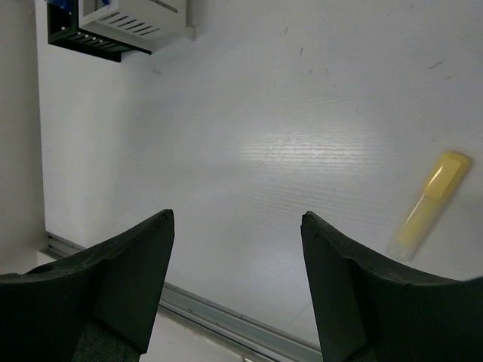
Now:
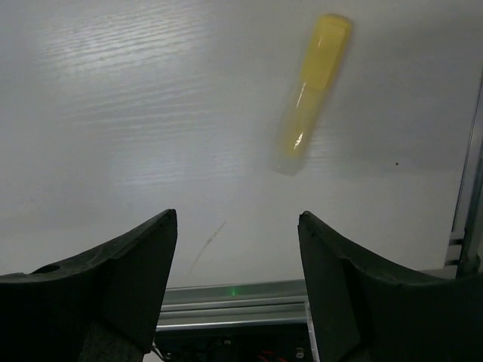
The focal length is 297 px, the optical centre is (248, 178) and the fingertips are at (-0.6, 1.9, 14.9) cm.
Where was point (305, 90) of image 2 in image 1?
[423, 198]
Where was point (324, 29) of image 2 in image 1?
[445, 160]
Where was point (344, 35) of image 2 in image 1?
[460, 166]
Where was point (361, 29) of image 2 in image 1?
[479, 166]
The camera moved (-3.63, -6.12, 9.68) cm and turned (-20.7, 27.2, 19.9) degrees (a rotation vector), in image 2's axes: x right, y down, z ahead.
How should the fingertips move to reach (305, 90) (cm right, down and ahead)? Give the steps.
Same point in image 1: (423, 198)
Lens distortion: small
Without the rotation = (423, 198) rotated by (20.7, -27.2, -19.9) degrees = (251, 59)
Parallax in x = 251 - 305 = -54 px
Pixels from centre = 251 - 248 = 3 px
Depth = (focal length * move right - pixels from centre * move ahead) / parallax = (297 * (-3.63) - 3 * 9.68) / (-54) = (-1078.11 - 29.04) / (-54) = -1107.15 / (-54) = 20.5 cm
Right of the camera = (x - centre x) * depth / focal length = (305 - 248) * 20.5 / 297 = 3.9 cm
Down from the camera = (y - centre y) * depth / focal length = (90 - 178) * 20.5 / 297 = -6.1 cm
Offset = (right, down, depth) - fingertips = (3.9, -6.1, 20.5) - (-0.6, 1.9, 14.9) = (4.5, -8.0, 5.6) cm
If I closed now, would that point be between the fingertips? no
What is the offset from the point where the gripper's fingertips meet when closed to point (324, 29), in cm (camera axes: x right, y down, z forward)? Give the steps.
Same point in image 1: (445, 160)
Lens distortion: small
Without the rotation = (445, 160) rotated by (20.7, -27.2, -19.9) degrees = (259, 16)
Parallax in x = 259 - 324 = -65 px
Pixels from centre = 259 - 248 = 11 px
Depth = (focal length * move right - pixels from centre * move ahead) / parallax = (297 * (-3.63) - 11 * 9.68) / (-65) = (-1078.11 - 106.48) / (-65) = -1184.59 / (-65) = 18.2 cm
Right of the camera: about 4.8 cm
Down from the camera: about -9.2 cm
Offset = (right, down, depth) - fingertips = (4.8, -9.2, 18.2) - (-0.6, 1.9, 14.9) = (5.4, -11.1, 3.3) cm
If I closed now, would that point be between the fingertips? no
